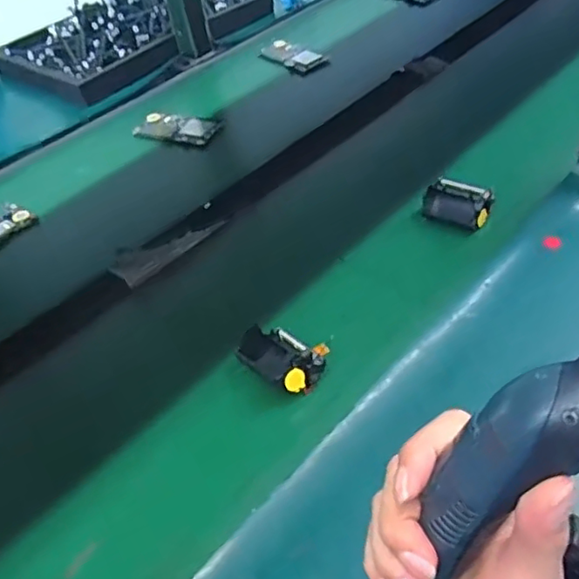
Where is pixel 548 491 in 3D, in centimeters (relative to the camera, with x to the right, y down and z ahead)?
(9.1, 7.1, 20.2)

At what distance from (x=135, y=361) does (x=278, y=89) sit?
0.557m

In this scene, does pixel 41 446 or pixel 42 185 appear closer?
pixel 41 446

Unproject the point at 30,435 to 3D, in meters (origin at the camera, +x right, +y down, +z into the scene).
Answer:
(-0.264, 0.151, 0.625)

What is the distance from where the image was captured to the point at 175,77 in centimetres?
108.9

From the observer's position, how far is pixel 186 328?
742mm

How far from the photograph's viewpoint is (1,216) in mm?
803

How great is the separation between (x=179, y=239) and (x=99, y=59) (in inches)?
18.71

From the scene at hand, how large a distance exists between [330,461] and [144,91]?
0.803m

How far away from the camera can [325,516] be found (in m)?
0.444

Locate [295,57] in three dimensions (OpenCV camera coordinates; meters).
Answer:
(0.012, -0.378, 1.046)

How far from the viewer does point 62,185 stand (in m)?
0.853

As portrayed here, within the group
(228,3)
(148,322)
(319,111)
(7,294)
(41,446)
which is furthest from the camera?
(228,3)

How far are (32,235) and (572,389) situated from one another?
741 mm

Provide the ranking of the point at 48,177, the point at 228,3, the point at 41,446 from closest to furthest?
1. the point at 41,446
2. the point at 48,177
3. the point at 228,3

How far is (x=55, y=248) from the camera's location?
82.5 centimetres

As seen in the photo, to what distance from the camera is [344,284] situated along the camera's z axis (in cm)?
66.6

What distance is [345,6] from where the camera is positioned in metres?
1.195

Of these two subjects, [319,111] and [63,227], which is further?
[319,111]

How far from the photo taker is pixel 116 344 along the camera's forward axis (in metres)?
0.682

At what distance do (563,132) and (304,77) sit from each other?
46.2 centimetres

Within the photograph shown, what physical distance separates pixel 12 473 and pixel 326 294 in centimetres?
36.8

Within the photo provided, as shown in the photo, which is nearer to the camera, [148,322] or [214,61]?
[148,322]
